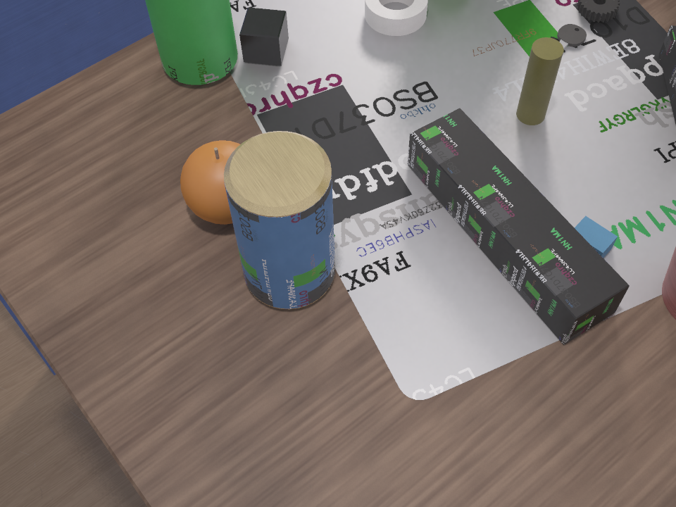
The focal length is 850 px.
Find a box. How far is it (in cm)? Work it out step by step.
Location: (515, 226)
Opposite edges: (430, 123), (601, 320)
Span in pixels = √((601 − 430)² + (320 − 123)²) = 261 px
Actual span ≈ 19.1 cm
Distance from the camera = focal length × actual span ÷ span in pixels = 850 × 19.1 ÷ 261 = 62.2 cm
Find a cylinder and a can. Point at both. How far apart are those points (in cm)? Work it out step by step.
Cylinder: at (539, 80), depth ≈ 64.8 cm
Can: at (282, 217), depth ≈ 50.3 cm
Offset in the image plane ≈ 21.7 cm
Depth offset = 64.8 − 50.3 = 14.5 cm
Distance = √(offset in the image plane² + depth offset²) = √(21.7² + 14.5²) = 26.1 cm
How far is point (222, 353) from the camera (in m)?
0.58
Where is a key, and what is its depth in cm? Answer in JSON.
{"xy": [571, 35], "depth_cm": 74.0}
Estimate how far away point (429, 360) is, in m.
0.58
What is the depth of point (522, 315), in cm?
59.7
